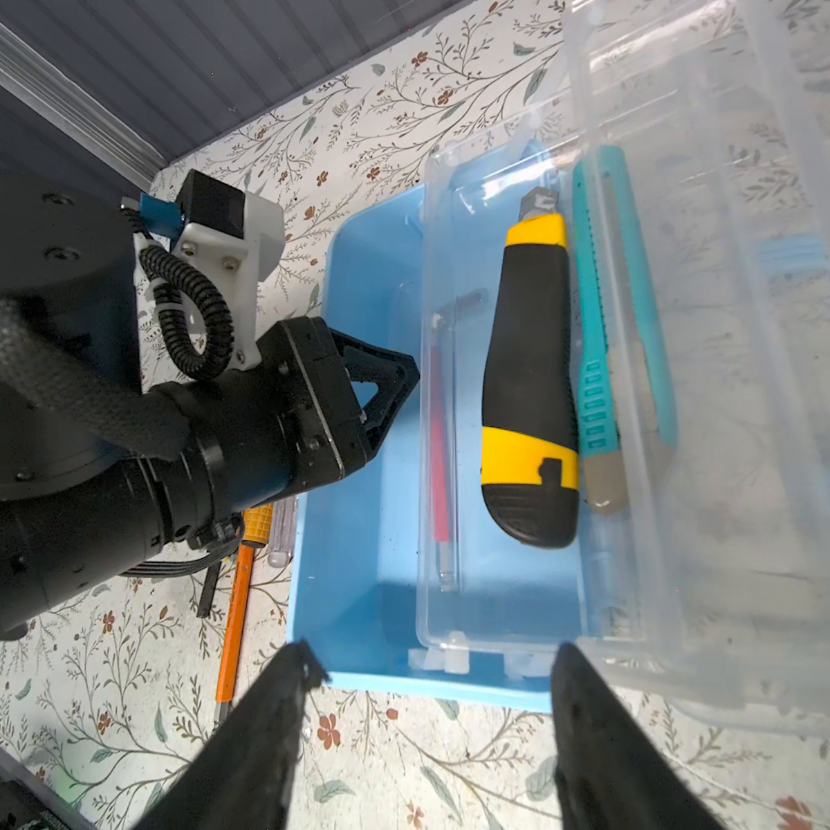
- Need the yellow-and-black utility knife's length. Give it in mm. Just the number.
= 161
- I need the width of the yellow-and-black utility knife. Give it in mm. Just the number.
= 35
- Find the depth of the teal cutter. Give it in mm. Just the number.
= 182
